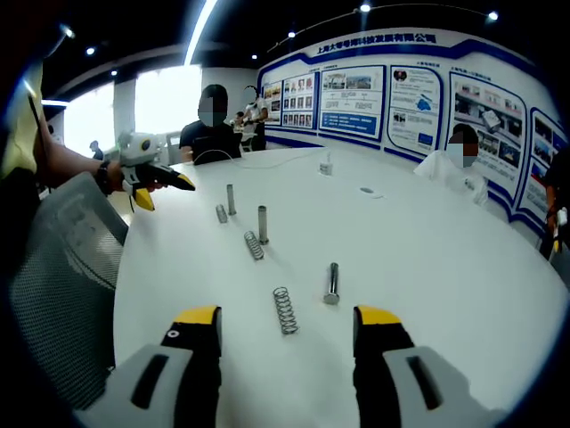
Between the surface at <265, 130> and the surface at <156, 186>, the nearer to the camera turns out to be the surface at <156, 186>.
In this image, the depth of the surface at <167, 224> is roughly 31.0 centimeters.
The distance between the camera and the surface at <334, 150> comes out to 113.3 centimeters.
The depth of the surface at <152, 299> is 16.7 centimeters.
